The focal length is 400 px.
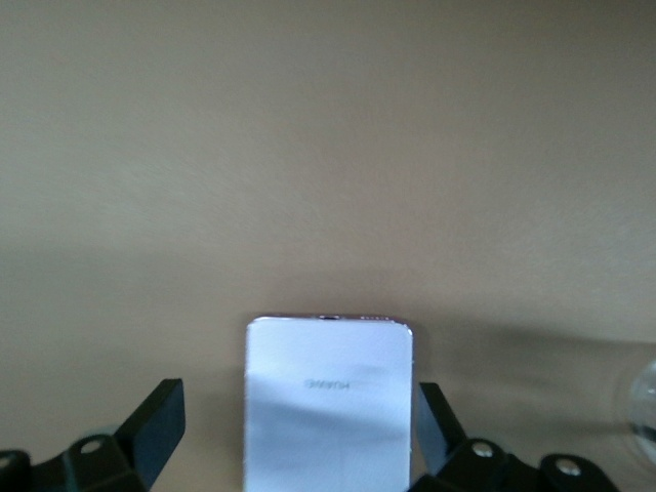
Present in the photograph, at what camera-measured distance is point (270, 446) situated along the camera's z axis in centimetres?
18.2

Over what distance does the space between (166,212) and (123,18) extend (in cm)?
10.3

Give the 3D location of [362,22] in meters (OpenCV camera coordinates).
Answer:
(0.016, -0.113, 0.197)

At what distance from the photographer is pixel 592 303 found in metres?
0.190

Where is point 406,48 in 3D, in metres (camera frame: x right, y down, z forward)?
(0.038, -0.099, 0.196)

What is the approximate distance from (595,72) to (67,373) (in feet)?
0.992

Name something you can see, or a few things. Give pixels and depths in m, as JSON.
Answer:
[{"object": "phone", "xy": [329, 402], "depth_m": 0.181}]

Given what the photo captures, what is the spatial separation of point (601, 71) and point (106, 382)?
290 millimetres

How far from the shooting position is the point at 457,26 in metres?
0.196

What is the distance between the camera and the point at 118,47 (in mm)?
201

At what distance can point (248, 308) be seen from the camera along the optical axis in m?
0.197

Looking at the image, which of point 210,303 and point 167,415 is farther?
point 210,303

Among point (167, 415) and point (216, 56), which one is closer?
point (167, 415)

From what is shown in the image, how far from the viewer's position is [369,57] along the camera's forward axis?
0.197 m

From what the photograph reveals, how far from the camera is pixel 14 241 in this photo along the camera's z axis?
0.201 meters

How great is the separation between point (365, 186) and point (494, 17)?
0.347 ft

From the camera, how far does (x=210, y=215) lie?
0.198 m
